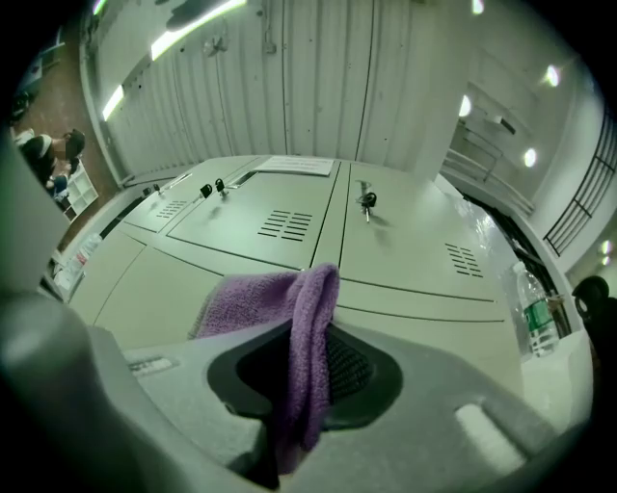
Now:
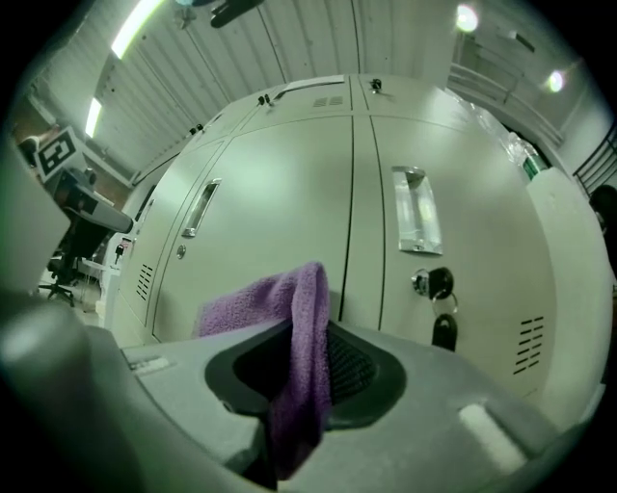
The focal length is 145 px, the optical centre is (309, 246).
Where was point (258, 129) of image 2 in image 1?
[177, 255]
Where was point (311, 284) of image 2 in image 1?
moved
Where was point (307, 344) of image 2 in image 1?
moved
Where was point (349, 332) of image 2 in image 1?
on the gripper
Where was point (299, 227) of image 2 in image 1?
out of view
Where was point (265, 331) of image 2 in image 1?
on the gripper
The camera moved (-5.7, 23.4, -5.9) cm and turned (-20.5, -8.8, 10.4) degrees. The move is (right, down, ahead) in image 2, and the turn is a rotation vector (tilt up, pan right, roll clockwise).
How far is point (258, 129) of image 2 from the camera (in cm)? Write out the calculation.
Match in image 1: (177, 255)
Lens distortion: too large to triangulate
Estimated depth ≈ 25.7 cm
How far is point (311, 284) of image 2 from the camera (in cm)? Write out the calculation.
Match in image 1: it moved, so can't triangulate
Estimated depth ≈ 10.1 cm
